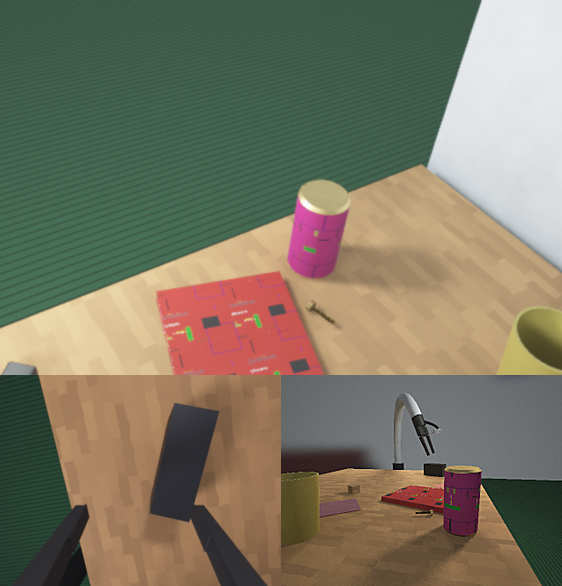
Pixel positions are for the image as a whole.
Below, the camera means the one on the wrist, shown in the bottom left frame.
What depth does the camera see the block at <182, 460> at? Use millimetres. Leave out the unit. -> 148
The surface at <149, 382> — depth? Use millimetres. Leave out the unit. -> 200
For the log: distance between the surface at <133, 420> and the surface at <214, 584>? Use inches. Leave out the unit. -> 11.0
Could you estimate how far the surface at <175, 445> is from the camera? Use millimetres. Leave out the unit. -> 146
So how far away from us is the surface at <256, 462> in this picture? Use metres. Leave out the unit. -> 0.202
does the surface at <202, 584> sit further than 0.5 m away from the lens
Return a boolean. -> false
